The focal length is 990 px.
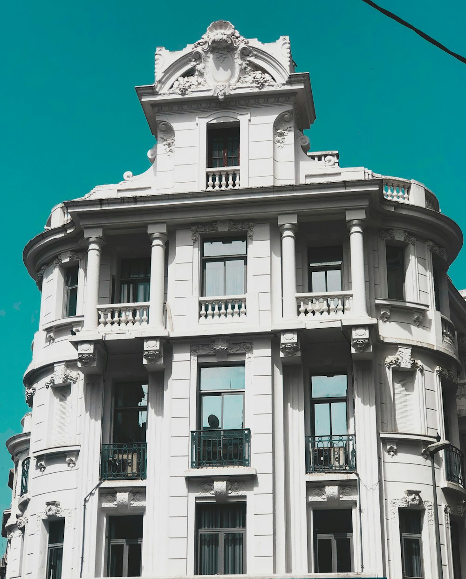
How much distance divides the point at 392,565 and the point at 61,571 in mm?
10368

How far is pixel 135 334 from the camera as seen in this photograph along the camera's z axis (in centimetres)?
3181

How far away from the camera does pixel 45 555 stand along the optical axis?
104 feet

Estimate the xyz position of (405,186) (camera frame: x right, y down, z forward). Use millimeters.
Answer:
(5993, -3567, 34500)

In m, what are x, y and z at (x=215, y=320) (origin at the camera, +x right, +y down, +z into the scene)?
(-0.58, 0.99, 32.28)

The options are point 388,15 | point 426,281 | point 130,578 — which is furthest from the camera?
point 426,281

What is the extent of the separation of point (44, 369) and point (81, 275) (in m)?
3.53

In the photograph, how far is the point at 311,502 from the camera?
99.4 feet

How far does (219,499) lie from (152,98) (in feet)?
46.4

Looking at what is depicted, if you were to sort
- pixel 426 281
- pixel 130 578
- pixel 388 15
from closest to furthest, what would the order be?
pixel 388 15 → pixel 130 578 → pixel 426 281

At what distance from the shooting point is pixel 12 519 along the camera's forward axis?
49.4 m

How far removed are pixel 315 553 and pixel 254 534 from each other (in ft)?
6.79

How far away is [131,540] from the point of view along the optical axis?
102 ft

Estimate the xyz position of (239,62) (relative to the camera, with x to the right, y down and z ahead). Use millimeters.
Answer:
(238, -7983, 35000)

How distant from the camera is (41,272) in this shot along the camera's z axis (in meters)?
36.9

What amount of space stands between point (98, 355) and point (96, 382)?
113 cm

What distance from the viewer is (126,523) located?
31.4 meters

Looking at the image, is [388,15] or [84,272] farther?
[84,272]

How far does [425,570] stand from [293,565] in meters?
4.08

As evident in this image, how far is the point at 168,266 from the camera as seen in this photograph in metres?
33.6

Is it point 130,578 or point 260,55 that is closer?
point 130,578

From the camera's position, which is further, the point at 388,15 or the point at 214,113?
the point at 214,113

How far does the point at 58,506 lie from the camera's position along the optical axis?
105 feet
